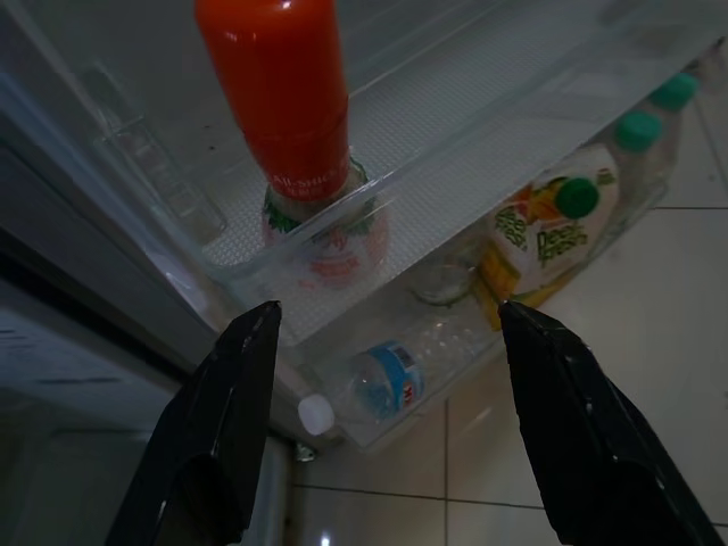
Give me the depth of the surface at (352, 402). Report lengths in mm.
396 millimetres.
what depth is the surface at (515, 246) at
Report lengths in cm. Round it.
Maybe 34 centimetres.
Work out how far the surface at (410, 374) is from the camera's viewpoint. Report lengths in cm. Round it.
Maybe 40 centimetres.
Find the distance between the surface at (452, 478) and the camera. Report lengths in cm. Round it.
The depth is 72 centimetres.
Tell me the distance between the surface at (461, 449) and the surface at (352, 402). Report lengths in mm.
About 413 millimetres, straight-line.
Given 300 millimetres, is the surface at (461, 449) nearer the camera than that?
no
